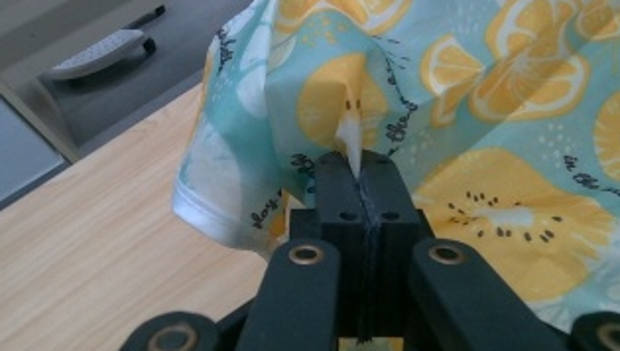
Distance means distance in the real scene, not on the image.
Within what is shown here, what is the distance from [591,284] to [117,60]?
5.848 ft

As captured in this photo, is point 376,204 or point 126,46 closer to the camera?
point 376,204

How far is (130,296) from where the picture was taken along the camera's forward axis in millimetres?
280

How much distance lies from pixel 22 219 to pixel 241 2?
1.625 m

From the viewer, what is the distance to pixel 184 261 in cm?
28.7

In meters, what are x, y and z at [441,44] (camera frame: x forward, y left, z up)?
(0.157, -0.049, 0.049)

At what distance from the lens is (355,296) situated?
0.084m

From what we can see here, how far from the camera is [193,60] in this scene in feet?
5.199

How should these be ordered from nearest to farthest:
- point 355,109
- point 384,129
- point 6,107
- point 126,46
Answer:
point 355,109 < point 384,129 < point 6,107 < point 126,46

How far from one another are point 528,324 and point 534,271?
4.55 inches

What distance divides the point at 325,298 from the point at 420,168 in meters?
0.108

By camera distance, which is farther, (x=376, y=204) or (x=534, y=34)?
(x=534, y=34)

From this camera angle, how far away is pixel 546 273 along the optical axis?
15.9 centimetres

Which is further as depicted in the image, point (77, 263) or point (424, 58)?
point (77, 263)

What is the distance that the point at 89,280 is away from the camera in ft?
0.976

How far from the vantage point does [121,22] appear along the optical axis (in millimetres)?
1245

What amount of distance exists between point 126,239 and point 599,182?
0.291 meters

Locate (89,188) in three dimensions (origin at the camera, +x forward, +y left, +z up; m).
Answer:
(0.362, 0.188, -0.011)

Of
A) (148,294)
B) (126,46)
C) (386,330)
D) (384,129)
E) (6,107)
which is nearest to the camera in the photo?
(386,330)

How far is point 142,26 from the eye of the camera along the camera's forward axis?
1872mm

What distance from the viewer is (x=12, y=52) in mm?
1101

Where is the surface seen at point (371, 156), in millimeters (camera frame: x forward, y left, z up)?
(114, -16, 5)

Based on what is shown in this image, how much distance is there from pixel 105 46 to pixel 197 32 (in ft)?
1.171
